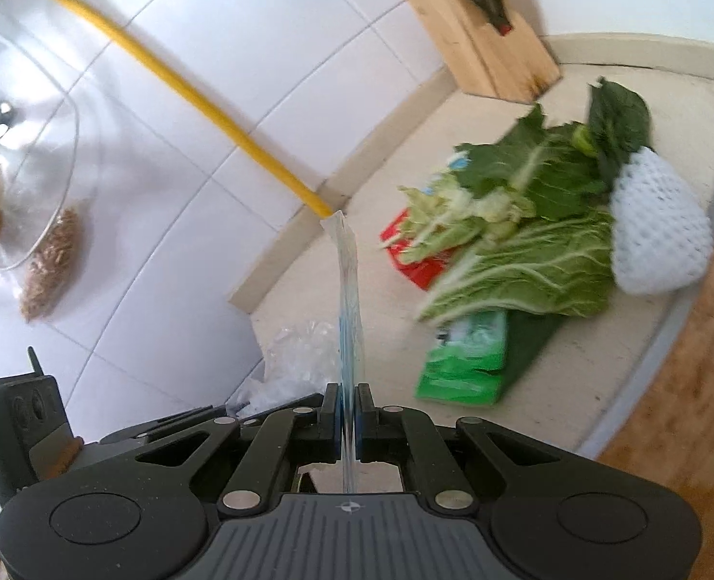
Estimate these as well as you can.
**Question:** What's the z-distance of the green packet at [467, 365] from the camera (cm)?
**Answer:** It's about 23 cm away.

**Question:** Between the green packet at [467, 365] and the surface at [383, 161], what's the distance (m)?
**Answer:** Roughly 0.38 m.

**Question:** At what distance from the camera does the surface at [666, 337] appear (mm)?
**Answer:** Roughly 145 mm.

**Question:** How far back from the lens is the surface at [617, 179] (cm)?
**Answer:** Roughly 18 cm from the viewpoint.

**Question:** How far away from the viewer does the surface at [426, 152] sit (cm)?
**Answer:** 46 cm, roughly.

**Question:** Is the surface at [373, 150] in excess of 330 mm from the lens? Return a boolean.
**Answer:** True

